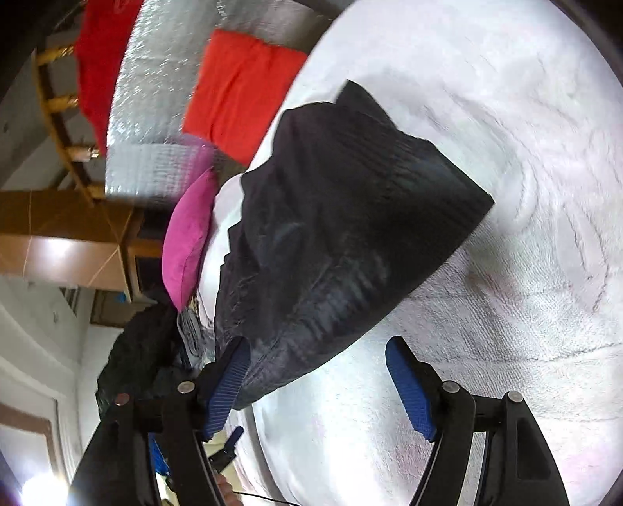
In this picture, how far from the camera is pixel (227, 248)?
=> Roughly 23.7 in.
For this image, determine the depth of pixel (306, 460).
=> Maybe 8.7 in.
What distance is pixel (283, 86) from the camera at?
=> I'd say 20.6 in.
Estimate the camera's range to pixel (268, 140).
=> Depth: 20.8 in.
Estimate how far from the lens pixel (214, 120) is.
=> 25.8 in.
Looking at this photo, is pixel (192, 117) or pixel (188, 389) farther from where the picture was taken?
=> Pixel (192, 117) sits farther back.
